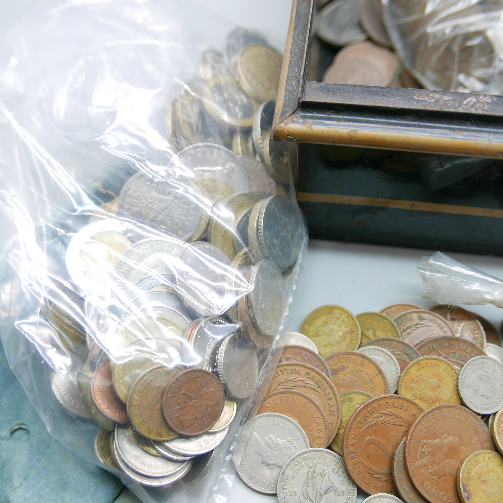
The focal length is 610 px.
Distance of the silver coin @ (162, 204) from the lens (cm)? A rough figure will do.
Approximately 19 cm.

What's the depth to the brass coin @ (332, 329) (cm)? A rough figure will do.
It's about 22 cm away.

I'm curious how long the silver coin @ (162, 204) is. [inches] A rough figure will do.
I'd say 1 in.

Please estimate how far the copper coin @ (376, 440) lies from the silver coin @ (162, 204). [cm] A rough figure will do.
approx 10 cm

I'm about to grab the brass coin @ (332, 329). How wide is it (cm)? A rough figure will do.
I'd put it at 2 cm.

